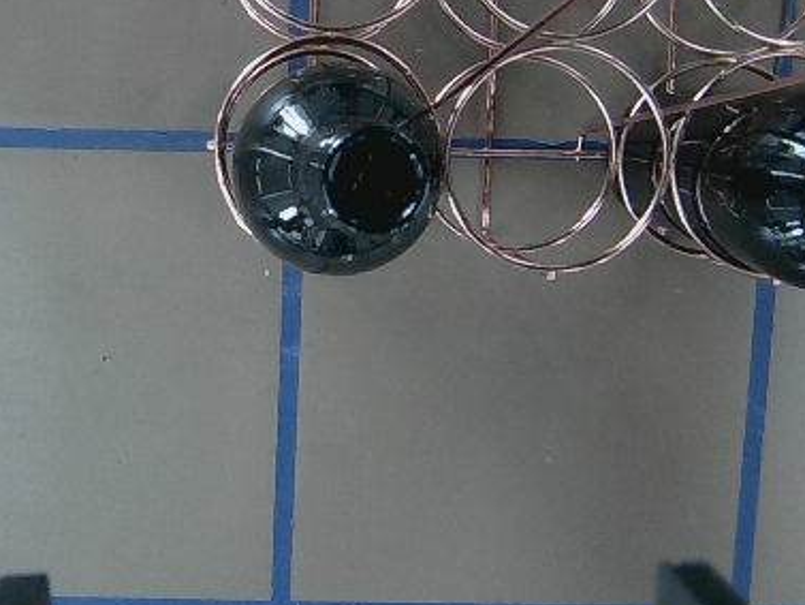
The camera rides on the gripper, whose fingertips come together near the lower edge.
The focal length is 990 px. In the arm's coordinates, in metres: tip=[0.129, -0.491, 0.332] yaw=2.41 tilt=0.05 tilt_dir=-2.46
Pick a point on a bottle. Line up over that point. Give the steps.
Bottle: pixel (338, 161)
Spot straight below the gripper: (296, 311)
Error right in the image ≈ 0.004 m
Error up in the image ≈ 0.071 m
Image right, in the arm's axes = (cos(yaw), sin(yaw)) = (cos(2.41), sin(2.41)) = (-0.744, 0.668)
Image up, in the arm's axes = (-sin(yaw), cos(yaw)) = (-0.668, -0.744)
Move = error right × image right + error up × image up = 0.004 × (-0.744, 0.668) + 0.071 × (-0.668, -0.744) = (-0.050, -0.050) m
Target = tip + move = (0.129, -0.491) + (-0.050, -0.050) = (0.079, -0.541) m
Distance to move = √((-0.050)² + (-0.050)²) = 0.071 m
Lined up before the move (within 0.02 m)? 0.071 ≥ 0.02, so no
